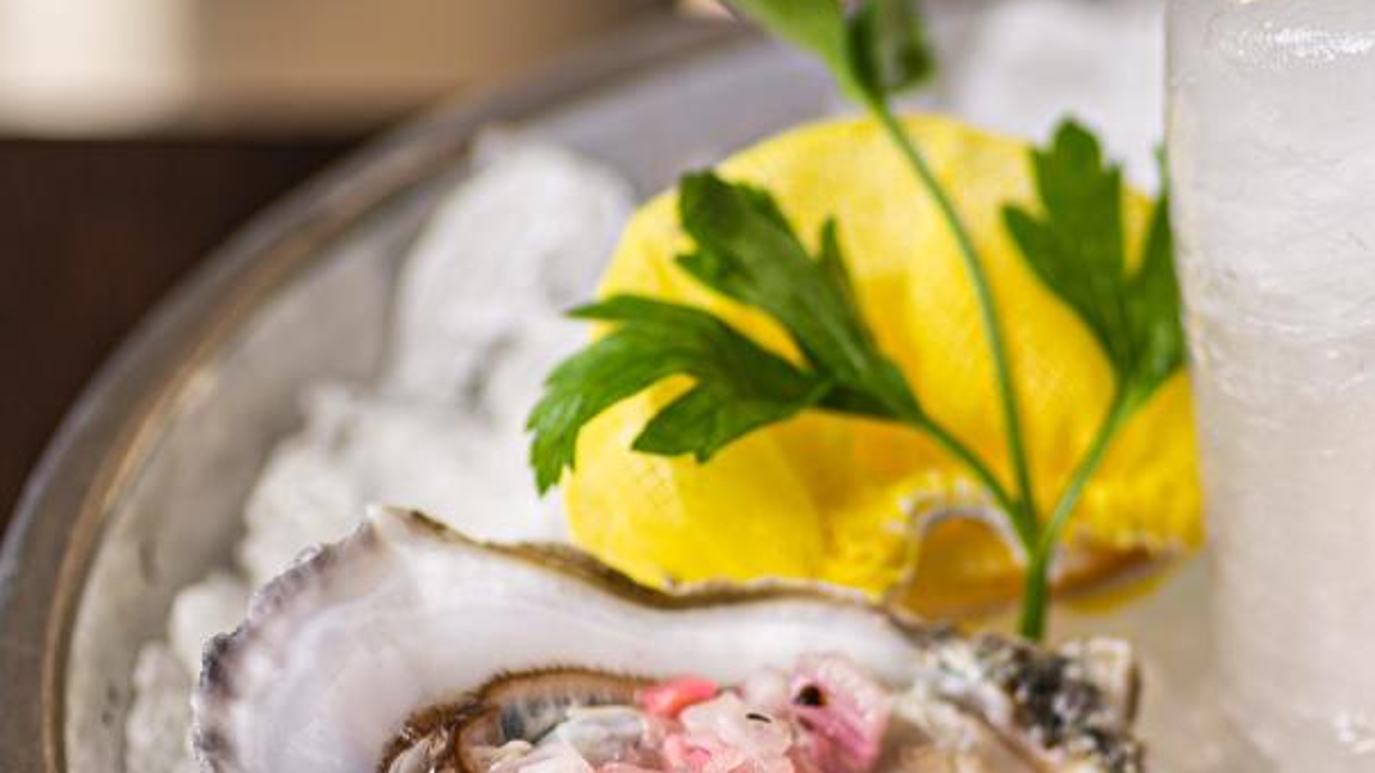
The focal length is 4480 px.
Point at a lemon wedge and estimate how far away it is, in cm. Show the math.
Position in the image: (892, 467)
Opposite edges: (598, 417), (1185, 399)
Span in pixels = √((1185 − 598)² + (417 − 399)²) = 587 px
True span ≈ 5.9 cm
Distance = focal length × true span ÷ span in pixels = 4480 × 5.9 ÷ 587 = 45.0 cm
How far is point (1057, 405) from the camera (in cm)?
45.4
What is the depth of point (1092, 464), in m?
0.443
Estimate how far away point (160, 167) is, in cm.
60.5
